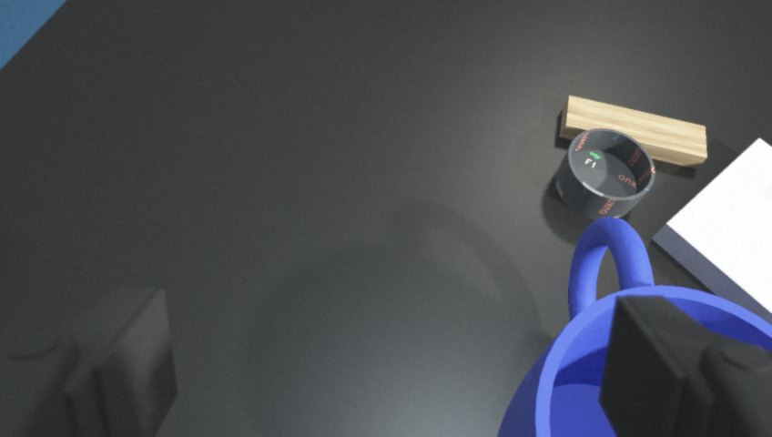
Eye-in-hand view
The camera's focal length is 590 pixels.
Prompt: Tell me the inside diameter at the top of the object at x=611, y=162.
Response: 1.4 inches

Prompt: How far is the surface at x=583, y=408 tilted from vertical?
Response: 90 deg

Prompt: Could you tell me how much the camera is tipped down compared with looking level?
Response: 60 deg

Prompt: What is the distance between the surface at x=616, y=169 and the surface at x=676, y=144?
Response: 1.3 inches

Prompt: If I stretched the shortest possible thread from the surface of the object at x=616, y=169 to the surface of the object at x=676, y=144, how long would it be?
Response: 0.2 inches

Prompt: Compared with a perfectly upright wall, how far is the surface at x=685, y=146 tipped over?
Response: 90 deg

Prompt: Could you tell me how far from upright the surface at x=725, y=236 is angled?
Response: 90 deg

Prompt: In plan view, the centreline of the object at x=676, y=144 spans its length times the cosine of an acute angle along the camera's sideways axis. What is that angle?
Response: 13 deg

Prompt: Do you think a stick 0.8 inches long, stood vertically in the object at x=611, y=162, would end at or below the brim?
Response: No

